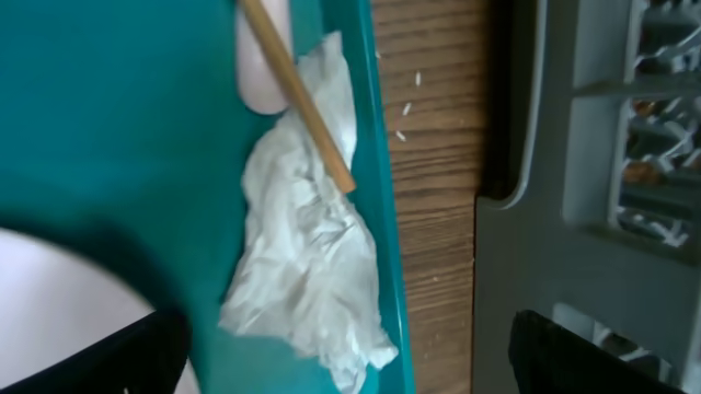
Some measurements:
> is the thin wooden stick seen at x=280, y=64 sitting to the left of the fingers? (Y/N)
Y
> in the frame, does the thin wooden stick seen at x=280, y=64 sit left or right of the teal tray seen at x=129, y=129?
Right
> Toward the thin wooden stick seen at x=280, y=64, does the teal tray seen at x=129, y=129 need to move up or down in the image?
Up
